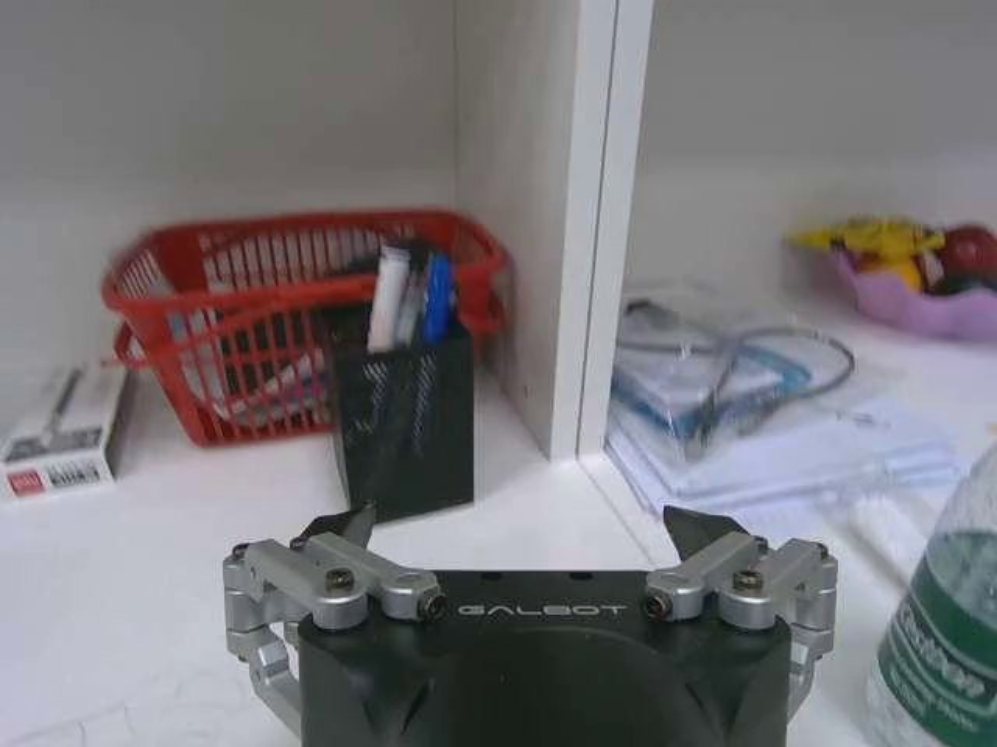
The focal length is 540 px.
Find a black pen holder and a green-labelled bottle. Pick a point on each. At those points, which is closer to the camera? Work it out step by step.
Black pen holder: pixel (402, 417), depth ≈ 28.0 cm
Green-labelled bottle: pixel (946, 632), depth ≈ 17.2 cm
Comparison: 17.2 < 28.0
Answer: green-labelled bottle
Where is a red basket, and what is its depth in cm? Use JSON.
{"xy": [220, 319], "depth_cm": 31.9}
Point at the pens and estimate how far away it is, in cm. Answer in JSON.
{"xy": [408, 298], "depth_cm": 30.9}
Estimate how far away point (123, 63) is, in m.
0.380
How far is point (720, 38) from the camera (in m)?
0.517
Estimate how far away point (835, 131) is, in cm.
60.8
